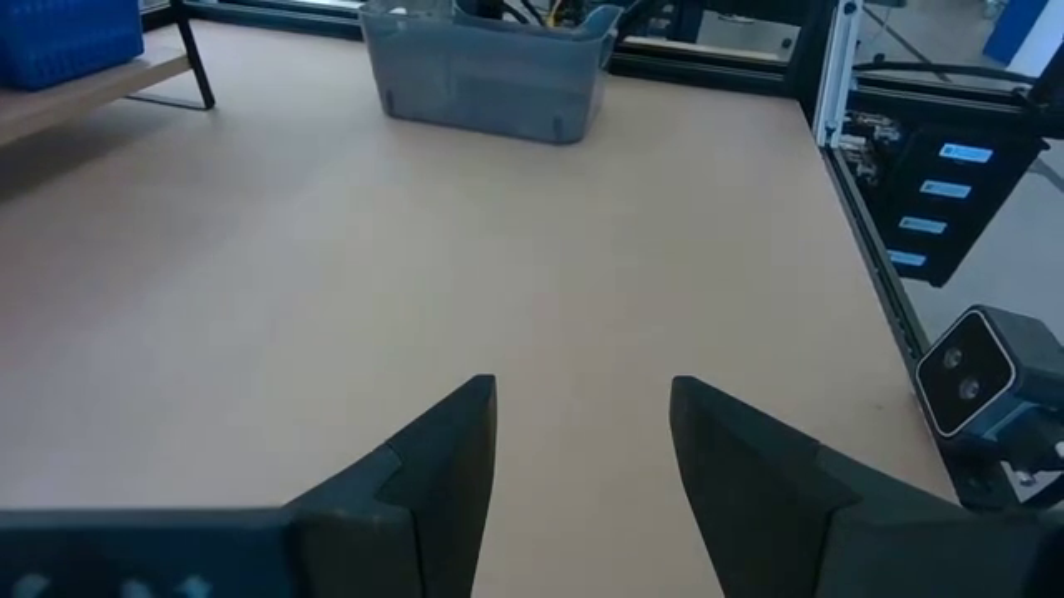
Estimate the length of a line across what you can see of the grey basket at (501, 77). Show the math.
True span ≈ 20.4 cm
Edge pixels: (373, 68), (602, 75)
Span in the image = √((602 - 373)² + (75 - 68)²) = 229 px
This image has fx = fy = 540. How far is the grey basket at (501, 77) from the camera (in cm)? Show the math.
Depth = focal length × true span / span in the image = 540 × 20.4 / 229 = 48.1 cm
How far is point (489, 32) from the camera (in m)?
0.434
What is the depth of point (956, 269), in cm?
67.0
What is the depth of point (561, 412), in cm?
25.9
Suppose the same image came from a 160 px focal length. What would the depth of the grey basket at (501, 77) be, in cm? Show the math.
Depth = focal length × true span / span in the image = 160 × 20.4 / 229 = 14.3 cm
